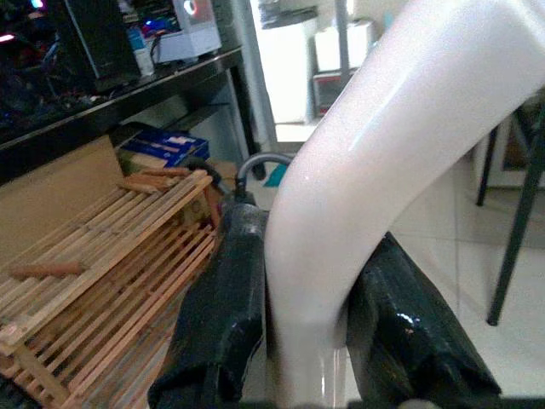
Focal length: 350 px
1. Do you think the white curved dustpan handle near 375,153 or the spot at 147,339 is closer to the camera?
The white curved dustpan handle near 375,153.
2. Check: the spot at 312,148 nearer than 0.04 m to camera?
No.
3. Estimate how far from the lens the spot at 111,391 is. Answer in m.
0.805 m.
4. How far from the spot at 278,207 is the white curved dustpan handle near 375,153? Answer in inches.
0.8 in.
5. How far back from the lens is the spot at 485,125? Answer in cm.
6.0 cm.
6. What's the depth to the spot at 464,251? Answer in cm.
103.8 cm.
